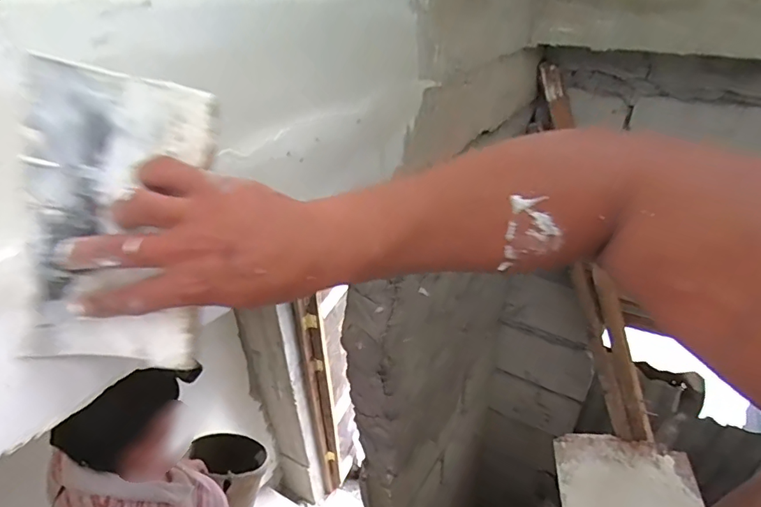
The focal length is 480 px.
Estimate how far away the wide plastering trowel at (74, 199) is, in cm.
33.1
